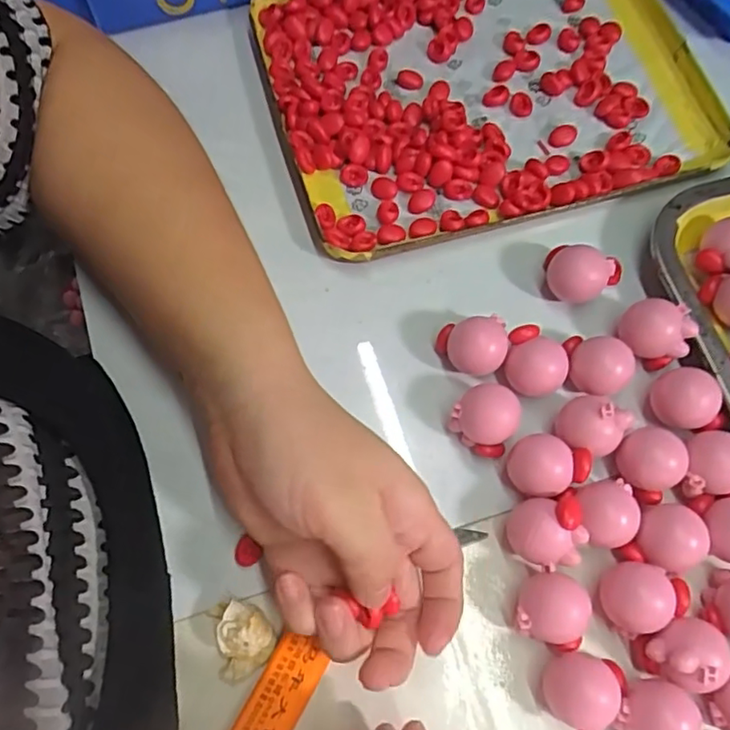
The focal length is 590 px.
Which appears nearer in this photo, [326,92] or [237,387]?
[237,387]

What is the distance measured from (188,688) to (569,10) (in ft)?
1.454

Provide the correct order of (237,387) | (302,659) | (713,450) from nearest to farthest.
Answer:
(237,387)
(302,659)
(713,450)

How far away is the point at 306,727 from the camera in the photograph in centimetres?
25.3

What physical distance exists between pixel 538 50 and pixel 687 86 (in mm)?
90

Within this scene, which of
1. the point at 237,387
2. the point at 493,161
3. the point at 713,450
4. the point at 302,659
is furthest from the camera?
the point at 493,161

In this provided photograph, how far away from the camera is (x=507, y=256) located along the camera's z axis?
1.091 ft

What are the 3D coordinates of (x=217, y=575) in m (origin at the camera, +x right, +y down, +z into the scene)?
(-0.070, 0.099, 0.270)

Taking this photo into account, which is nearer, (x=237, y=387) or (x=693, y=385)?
(x=237, y=387)

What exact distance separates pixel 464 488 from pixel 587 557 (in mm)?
65

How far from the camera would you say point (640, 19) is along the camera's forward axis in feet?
1.303

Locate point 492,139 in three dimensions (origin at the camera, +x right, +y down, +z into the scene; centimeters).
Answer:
(7.2, -12.8, 34.8)

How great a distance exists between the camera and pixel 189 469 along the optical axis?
0.286m

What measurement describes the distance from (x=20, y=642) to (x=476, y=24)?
41.1 cm

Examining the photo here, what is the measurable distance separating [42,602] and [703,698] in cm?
26.7

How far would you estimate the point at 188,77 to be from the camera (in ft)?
1.227

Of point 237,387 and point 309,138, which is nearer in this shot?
point 237,387

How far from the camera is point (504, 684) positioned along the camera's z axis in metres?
0.261

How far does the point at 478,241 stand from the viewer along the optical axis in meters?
0.334

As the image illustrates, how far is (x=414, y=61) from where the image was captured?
0.378m

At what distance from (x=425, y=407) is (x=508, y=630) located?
0.365ft

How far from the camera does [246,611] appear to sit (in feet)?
0.837

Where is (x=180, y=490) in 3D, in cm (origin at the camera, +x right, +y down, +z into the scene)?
(-9.0, 6.2, 28.2)
